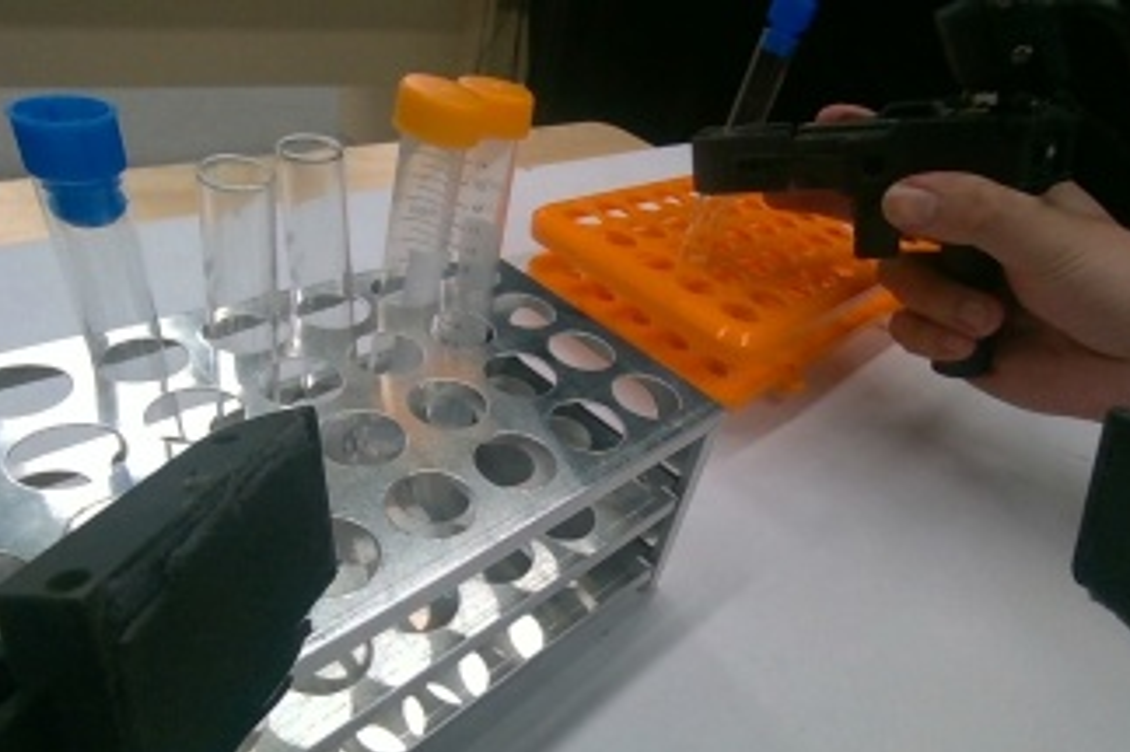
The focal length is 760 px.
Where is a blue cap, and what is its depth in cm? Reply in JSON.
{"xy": [68, 138], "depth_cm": 12.7}
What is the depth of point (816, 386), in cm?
37.6
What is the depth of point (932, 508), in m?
0.32
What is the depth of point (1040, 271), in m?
0.27
